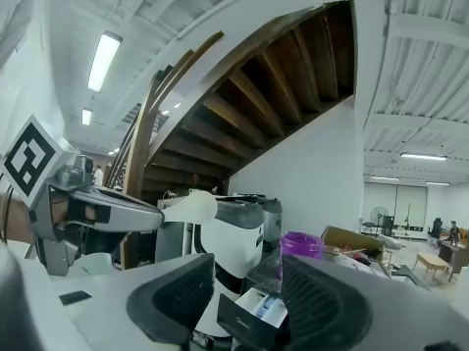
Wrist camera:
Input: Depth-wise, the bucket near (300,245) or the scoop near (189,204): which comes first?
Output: the scoop
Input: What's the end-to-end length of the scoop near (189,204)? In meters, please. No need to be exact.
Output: approximately 0.07 meters
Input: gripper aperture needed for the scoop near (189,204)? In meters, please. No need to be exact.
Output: approximately 0.04 meters
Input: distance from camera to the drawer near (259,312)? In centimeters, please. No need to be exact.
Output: approximately 39 centimeters
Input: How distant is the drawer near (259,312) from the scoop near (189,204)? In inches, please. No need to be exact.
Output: approximately 18 inches
